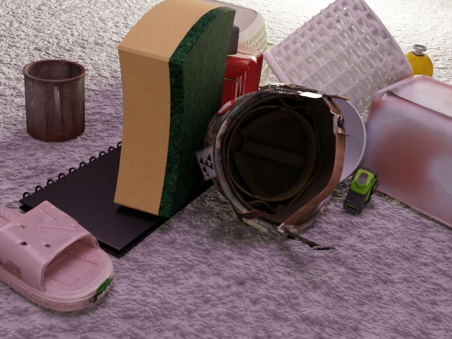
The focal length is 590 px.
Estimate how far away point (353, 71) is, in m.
1.195
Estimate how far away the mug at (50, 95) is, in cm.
91.2
